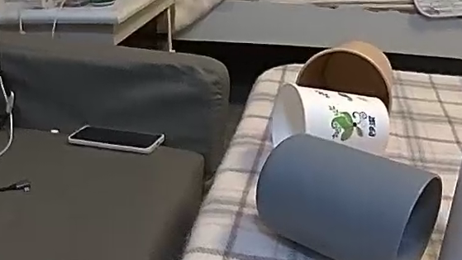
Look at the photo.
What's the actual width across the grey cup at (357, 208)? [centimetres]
The real width of the grey cup at (357, 208) is roughly 6.5 centimetres.
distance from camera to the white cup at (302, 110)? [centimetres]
Looking through the camera, the white cup at (302, 110) is about 38.2 centimetres away.
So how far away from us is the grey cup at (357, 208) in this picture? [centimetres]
From where the picture was taken, the grey cup at (357, 208) is about 27.8 centimetres away.
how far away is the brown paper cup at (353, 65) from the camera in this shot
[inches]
The brown paper cup at (353, 65) is at a depth of 17.8 inches.
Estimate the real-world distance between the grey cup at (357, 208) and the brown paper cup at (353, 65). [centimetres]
Straight-line distance, the grey cup at (357, 208) to the brown paper cup at (353, 65): 20.2 centimetres.
